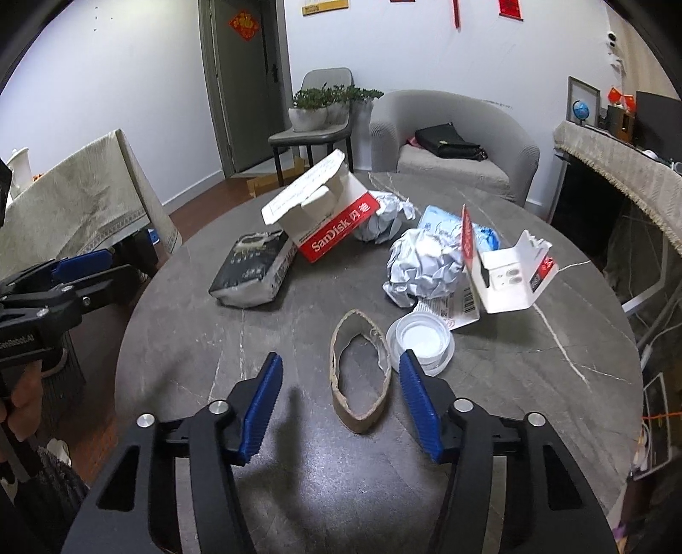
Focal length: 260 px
Measured point to point, the spot at pixel column 316, row 64 and the round grey table at pixel column 554, row 341 are 186.5 cm apart.
Looking through the camera, the round grey table at pixel column 554, row 341 is about 13.9 cm away.
Between the spot at pixel column 382, row 76 and the spot at pixel column 304, row 502, the nearer to the camera turns out to be the spot at pixel column 304, row 502.
The estimated depth of the spot at pixel column 316, row 64 from the camera is 123.1 cm.
Of the spot at pixel column 179, row 425 and the spot at pixel column 174, row 123, the camera is farther from the spot at pixel column 174, row 123.
From the spot at pixel column 204, row 339 to the spot at pixel column 518, row 275 it is 22.2 cm.
Measured from the camera, the spot at pixel column 204, row 339 is 16.5 cm away.
